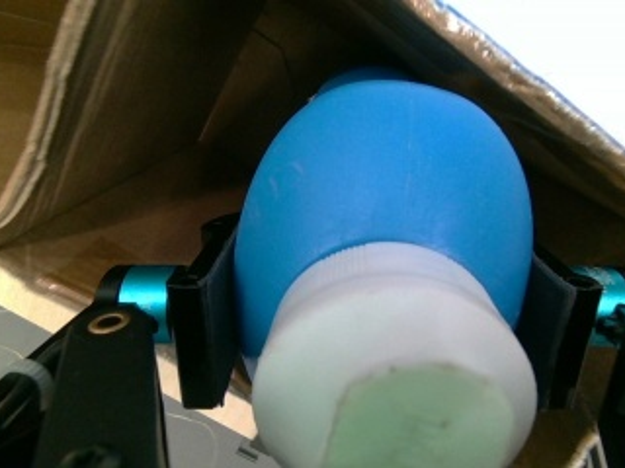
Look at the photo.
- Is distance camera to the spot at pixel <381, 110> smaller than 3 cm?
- nope
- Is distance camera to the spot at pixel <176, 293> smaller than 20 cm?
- yep
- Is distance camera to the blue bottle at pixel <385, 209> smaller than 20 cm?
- yep
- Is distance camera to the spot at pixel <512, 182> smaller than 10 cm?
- yep
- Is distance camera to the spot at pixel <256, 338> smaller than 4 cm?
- nope
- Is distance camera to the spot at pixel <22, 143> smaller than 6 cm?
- nope
